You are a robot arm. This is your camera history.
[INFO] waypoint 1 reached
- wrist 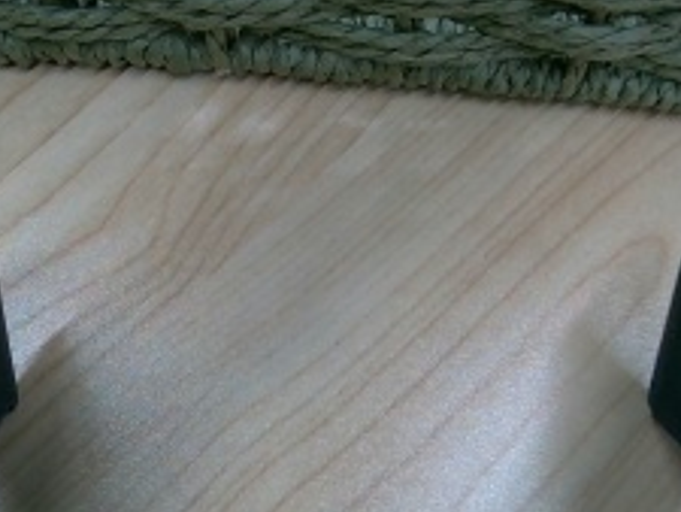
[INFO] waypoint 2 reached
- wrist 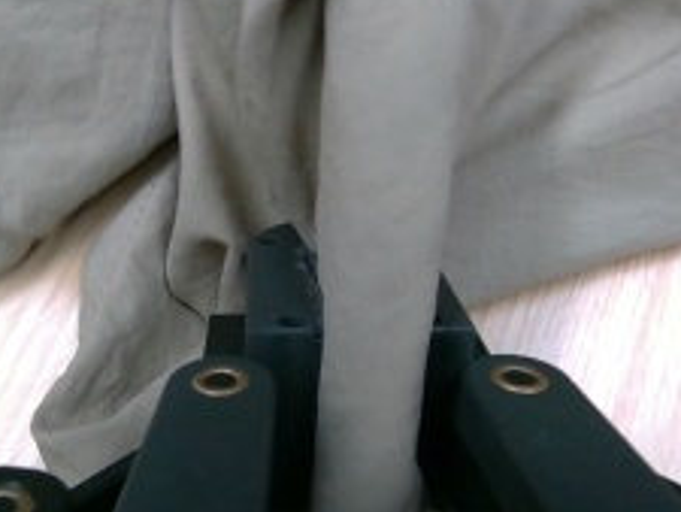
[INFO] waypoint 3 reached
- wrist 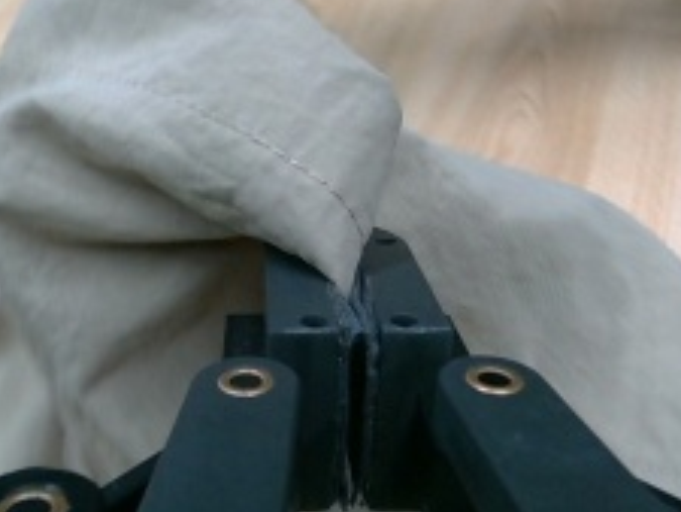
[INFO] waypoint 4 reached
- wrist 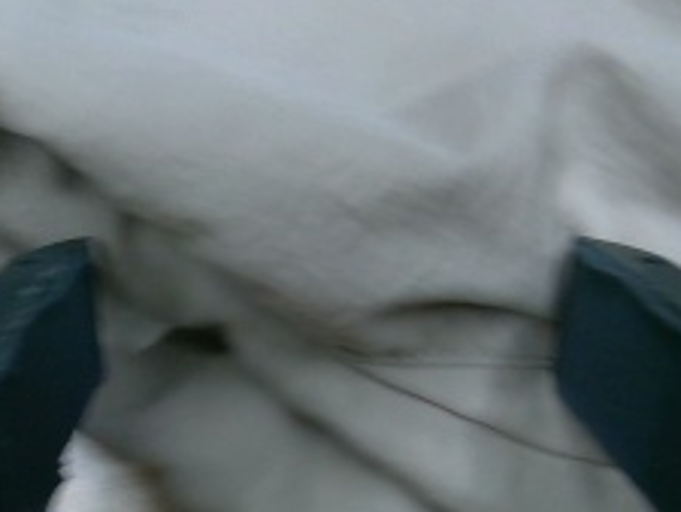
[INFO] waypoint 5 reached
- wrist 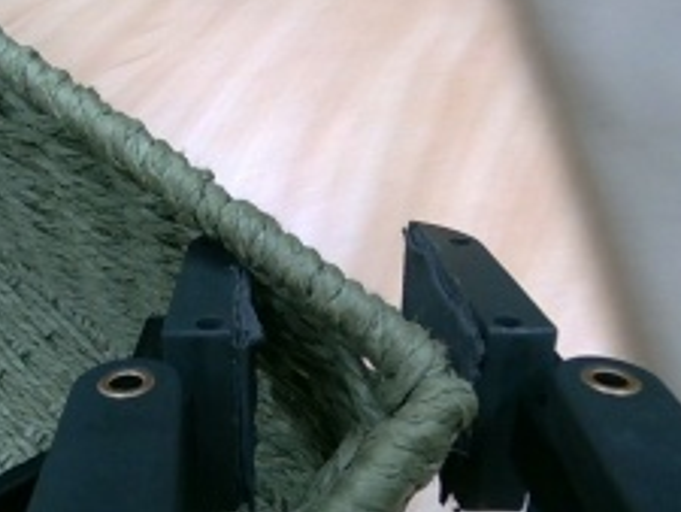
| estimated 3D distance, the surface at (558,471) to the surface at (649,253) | 17 cm. |
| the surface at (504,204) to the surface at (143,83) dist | 15 cm. |
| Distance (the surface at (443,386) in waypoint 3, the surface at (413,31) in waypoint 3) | 33 cm. |
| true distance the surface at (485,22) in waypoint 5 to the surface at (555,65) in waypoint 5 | 4 cm. |
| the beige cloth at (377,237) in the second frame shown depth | 8 cm. |
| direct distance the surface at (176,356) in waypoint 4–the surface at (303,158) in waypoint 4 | 4 cm. |
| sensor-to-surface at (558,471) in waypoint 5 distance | 8 cm. |
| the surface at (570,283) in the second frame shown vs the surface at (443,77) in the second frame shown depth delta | 3 cm. |
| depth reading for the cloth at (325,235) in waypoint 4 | 10 cm. |
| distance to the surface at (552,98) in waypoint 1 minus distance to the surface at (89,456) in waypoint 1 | 3 cm. |
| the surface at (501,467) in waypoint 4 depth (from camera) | 10 cm. |
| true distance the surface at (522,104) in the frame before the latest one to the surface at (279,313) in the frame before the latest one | 6 cm. |
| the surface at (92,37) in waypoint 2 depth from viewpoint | 12 cm. |
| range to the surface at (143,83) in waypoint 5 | 27 cm. |
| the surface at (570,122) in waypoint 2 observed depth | 13 cm. |
